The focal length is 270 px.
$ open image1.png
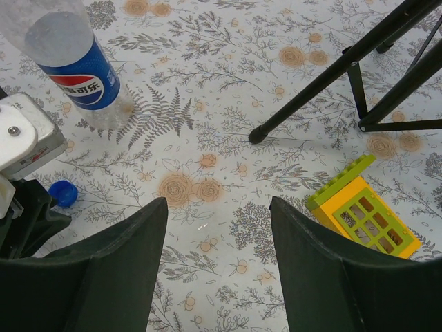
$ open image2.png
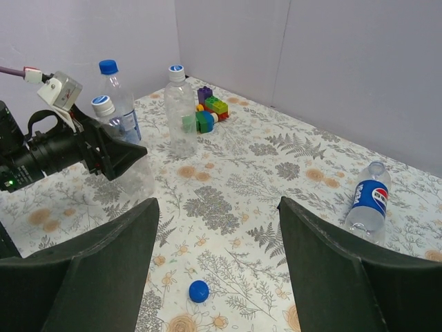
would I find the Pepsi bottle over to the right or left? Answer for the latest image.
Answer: right
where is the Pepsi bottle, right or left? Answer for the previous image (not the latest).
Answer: left
